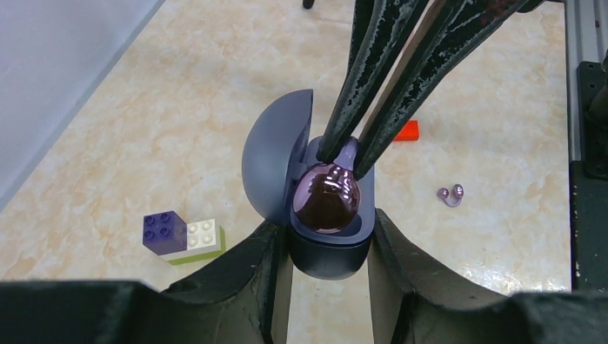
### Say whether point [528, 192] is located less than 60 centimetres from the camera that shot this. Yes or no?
Yes.

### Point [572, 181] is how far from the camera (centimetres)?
44.2 centimetres.

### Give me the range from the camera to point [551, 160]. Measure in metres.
0.461 metres.

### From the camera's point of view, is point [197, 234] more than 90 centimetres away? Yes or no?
No.

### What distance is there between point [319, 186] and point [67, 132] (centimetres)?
60.2 centimetres.

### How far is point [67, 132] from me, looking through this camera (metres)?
0.582 metres.

